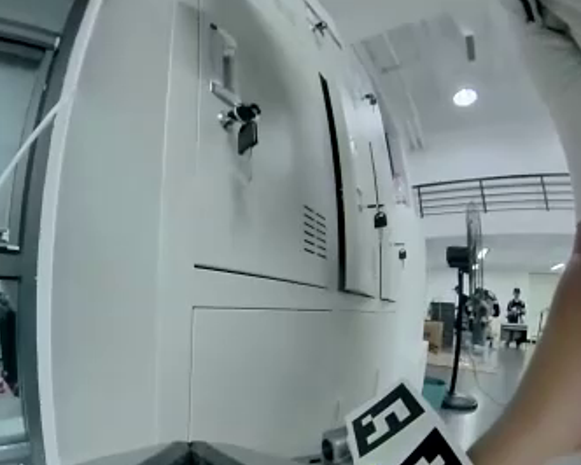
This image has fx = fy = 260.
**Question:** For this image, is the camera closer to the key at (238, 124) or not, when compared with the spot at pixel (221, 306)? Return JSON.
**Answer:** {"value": false}

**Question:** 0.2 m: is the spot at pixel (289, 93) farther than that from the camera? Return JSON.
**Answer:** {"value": true}

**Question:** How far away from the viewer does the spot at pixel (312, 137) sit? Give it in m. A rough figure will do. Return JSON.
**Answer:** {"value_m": 0.43}

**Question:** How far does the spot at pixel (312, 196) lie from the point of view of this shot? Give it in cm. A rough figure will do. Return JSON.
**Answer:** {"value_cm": 39}

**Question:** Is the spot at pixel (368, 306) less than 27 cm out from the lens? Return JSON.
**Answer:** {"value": false}

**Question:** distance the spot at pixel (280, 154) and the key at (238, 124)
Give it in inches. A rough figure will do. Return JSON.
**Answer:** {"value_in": 3}

